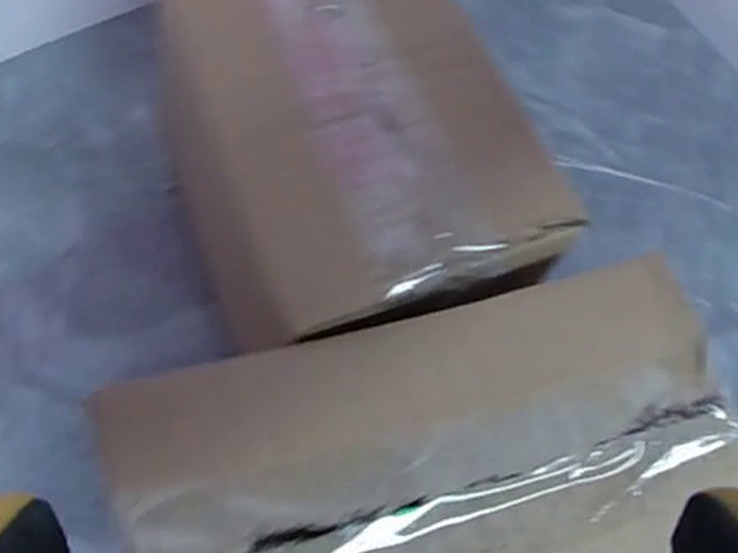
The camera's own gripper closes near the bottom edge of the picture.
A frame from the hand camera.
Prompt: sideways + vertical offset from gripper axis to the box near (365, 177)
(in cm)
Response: left by 0.5; down by 4.1

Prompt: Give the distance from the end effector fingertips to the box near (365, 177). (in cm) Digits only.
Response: 19.7

